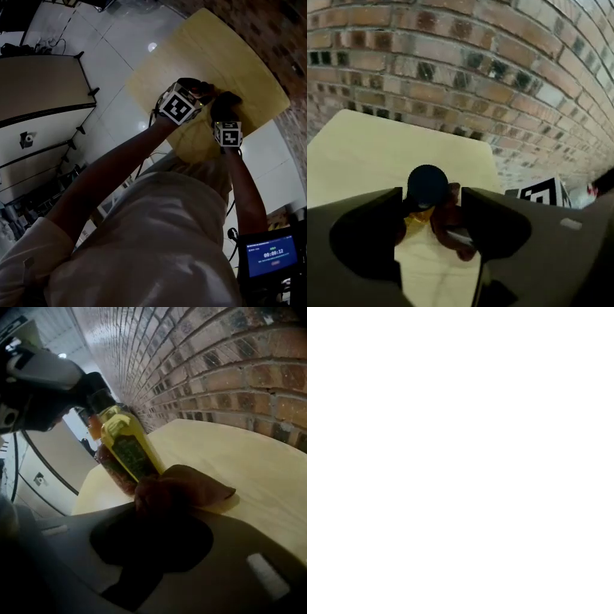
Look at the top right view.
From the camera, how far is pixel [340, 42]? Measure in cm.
Around 12.9 cm.

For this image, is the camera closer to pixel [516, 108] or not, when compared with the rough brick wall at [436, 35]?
No.

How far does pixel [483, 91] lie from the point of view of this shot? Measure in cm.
Around 31.7 cm.

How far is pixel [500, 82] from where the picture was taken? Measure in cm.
Around 29.7 cm.

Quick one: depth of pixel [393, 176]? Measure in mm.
Around 277 mm.

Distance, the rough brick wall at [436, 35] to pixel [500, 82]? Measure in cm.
Around 20.4 cm.

